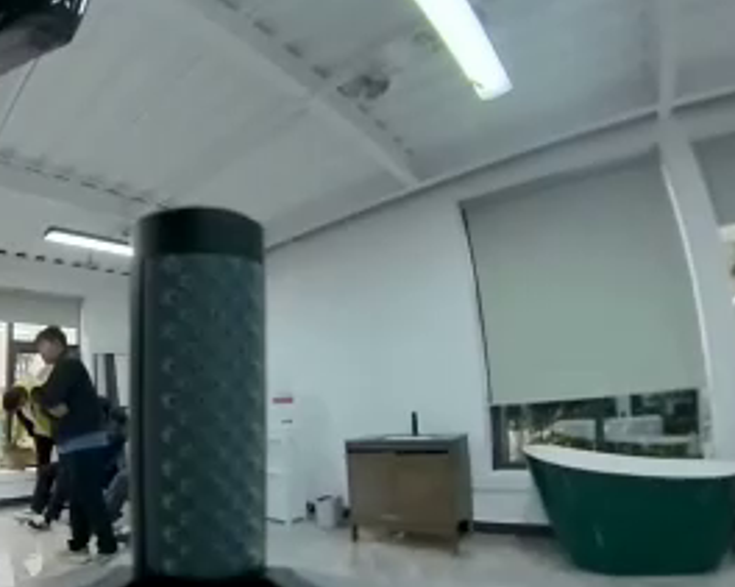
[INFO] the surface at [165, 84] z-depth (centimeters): 209.7
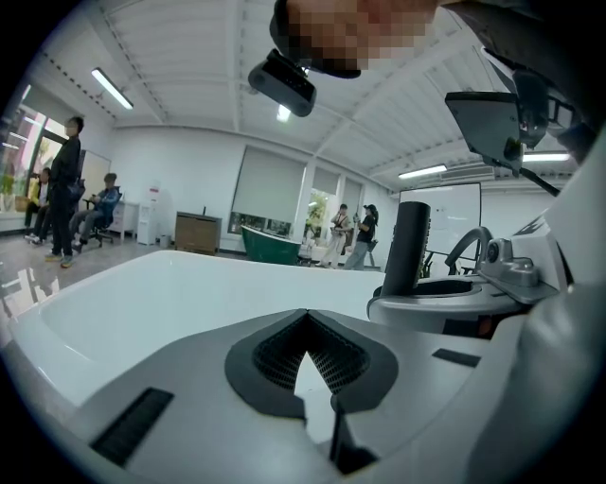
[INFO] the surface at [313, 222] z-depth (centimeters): 365.1
